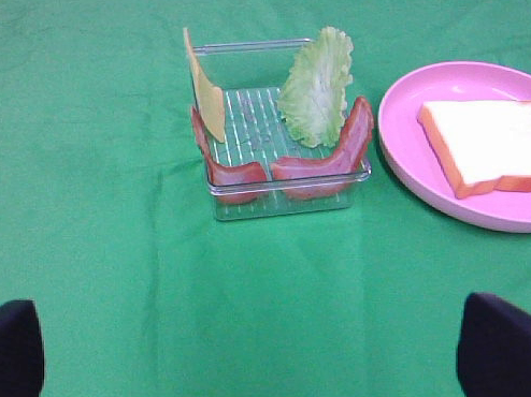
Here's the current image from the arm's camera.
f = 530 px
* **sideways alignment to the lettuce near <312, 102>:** Right by 6.4 centimetres
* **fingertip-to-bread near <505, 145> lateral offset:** Right by 23.7 centimetres
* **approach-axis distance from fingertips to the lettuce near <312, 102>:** 39.0 centimetres
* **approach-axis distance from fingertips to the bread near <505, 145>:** 36.3 centimetres
